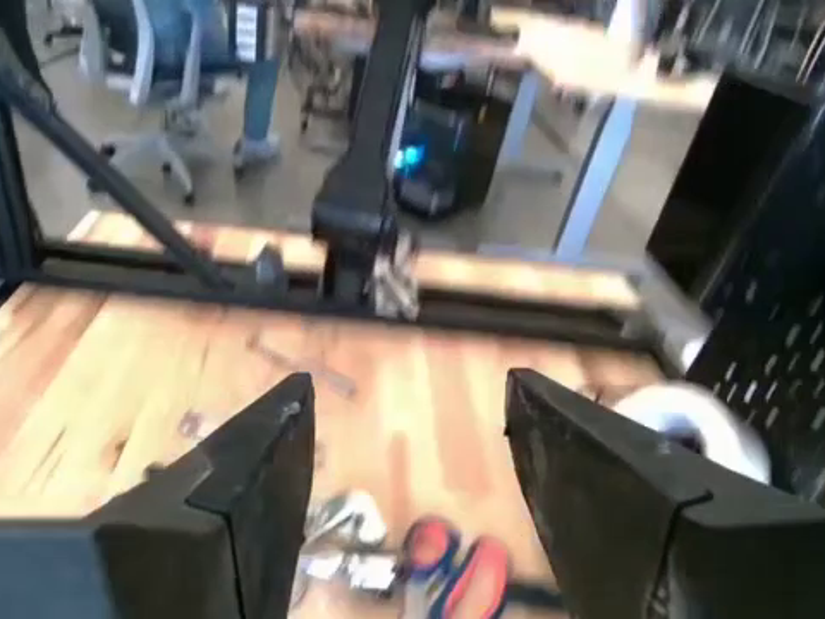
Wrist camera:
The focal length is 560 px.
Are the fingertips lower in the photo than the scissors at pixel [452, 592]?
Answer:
No.
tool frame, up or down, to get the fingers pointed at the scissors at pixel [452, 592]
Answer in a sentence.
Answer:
For pointing at the scissors at pixel [452, 592], the required vertical shift in the gripper's frame is down.
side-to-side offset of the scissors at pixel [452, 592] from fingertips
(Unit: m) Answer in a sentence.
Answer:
The lateral shift required before the jaws line up with the scissors at pixel [452, 592] is 0.057 m to the right.
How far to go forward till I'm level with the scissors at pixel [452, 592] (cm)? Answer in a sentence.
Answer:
The remaining forward travel before the fingers are even with the scissors at pixel [452, 592] is 19.2 cm.
